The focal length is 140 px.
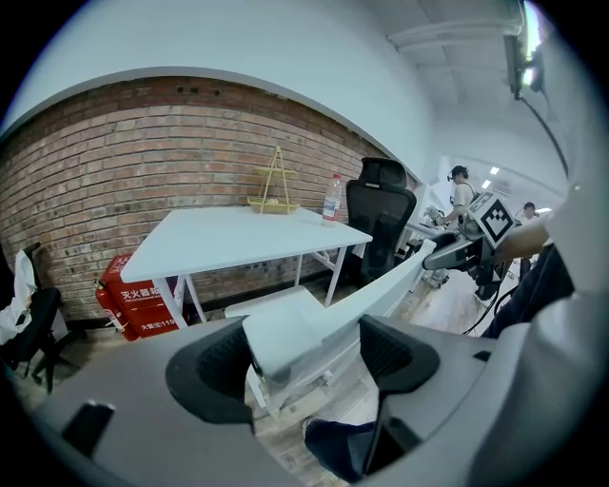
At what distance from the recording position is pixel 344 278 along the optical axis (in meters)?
1.58

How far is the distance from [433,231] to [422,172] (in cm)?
131.6

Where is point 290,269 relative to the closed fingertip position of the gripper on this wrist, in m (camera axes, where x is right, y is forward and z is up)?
(-0.145, 1.113, -0.151)

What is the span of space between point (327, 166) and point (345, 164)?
0.684ft

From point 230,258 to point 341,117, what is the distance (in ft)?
3.55

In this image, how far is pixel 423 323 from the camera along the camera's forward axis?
3.480 feet

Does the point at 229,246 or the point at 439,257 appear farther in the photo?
the point at 229,246

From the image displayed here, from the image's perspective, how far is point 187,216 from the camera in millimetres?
508

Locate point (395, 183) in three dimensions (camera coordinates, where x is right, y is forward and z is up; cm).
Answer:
(52.1, 73.1, 37.1)

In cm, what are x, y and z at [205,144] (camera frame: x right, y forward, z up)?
(-50.6, 54.2, 50.9)

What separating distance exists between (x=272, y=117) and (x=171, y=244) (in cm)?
83.7

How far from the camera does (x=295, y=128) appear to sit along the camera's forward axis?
2.485 ft

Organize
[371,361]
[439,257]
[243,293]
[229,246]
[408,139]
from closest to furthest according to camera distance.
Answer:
[371,361] → [439,257] → [229,246] → [243,293] → [408,139]

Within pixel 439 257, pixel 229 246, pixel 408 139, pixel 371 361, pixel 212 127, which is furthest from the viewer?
pixel 408 139

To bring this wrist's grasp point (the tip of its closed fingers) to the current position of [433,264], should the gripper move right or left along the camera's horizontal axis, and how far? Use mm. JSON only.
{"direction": "right", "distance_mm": 213}

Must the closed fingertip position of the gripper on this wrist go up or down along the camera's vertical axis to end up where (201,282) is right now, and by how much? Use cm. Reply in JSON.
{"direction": "down", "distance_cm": 18.2}

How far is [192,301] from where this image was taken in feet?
2.67

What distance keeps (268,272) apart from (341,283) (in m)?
0.79

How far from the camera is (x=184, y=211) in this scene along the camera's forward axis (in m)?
0.57

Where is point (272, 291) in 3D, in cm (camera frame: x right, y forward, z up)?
(-29.5, 120.2, -39.6)

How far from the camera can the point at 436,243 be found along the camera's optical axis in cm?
24.7

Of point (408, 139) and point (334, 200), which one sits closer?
point (334, 200)

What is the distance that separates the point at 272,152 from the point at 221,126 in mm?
318

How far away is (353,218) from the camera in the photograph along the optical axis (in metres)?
1.05

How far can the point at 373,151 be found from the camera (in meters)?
1.22

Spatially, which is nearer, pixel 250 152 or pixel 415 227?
pixel 250 152

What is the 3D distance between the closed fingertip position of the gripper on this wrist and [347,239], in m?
0.45
